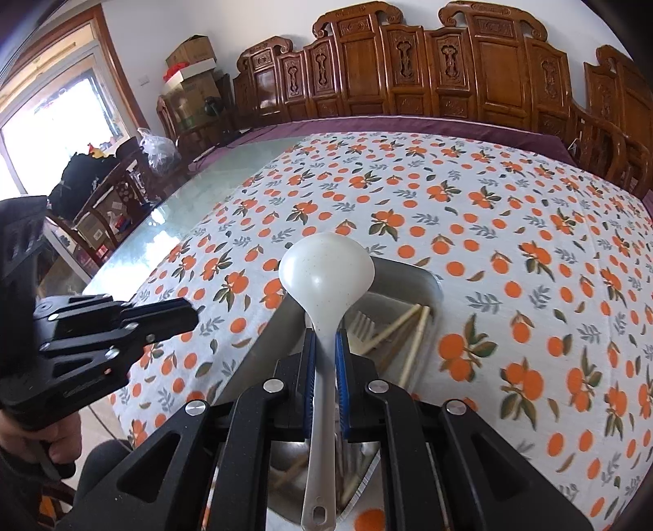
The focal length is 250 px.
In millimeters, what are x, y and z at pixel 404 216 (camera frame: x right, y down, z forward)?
(108, -80, 325)

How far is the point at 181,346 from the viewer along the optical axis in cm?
27.4

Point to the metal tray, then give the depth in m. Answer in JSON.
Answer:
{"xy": [424, 281], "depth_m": 0.195}

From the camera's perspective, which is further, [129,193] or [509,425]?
[129,193]

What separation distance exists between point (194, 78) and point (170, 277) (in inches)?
71.69

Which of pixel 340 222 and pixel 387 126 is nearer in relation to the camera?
pixel 340 222

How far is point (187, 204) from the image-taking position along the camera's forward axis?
59.2 centimetres

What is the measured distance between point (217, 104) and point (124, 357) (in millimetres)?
1897

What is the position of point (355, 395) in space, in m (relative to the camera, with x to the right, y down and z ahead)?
(0.010, 0.040, 0.078)

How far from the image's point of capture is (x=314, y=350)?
0.343ft

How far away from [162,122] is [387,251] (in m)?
2.19

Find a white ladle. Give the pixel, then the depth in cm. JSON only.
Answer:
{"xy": [326, 278], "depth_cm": 12.5}

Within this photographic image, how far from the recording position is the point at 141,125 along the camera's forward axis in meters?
1.37

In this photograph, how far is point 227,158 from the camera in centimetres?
77.5

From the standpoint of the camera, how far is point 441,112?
90.2cm

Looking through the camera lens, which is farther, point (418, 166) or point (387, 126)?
point (387, 126)

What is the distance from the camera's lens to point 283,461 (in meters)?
0.16

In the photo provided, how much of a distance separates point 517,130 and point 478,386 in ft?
3.76

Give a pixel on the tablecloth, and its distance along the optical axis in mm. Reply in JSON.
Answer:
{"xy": [509, 228], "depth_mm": 262}

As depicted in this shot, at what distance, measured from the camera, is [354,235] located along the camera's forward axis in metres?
0.32
